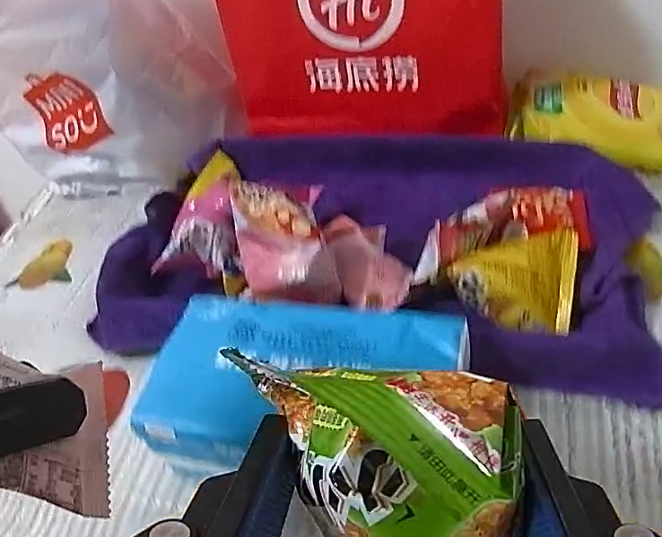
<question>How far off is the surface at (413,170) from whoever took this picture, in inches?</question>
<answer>Estimated at 17.5 inches.</answer>
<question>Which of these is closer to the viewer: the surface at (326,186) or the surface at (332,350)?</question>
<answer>The surface at (332,350) sits closer.</answer>
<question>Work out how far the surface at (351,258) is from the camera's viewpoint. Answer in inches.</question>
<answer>Around 13.2 inches.</answer>
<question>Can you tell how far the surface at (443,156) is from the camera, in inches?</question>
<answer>Maybe 17.0 inches.</answer>
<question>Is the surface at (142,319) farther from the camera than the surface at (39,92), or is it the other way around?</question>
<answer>The surface at (39,92) sits farther back.</answer>
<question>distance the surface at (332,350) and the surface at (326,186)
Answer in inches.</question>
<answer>9.1 inches or so.</answer>
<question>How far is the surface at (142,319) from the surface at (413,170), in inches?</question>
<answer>Looks like 9.6 inches.</answer>
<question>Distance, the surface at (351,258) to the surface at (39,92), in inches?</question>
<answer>About 14.3 inches, straight-line.</answer>
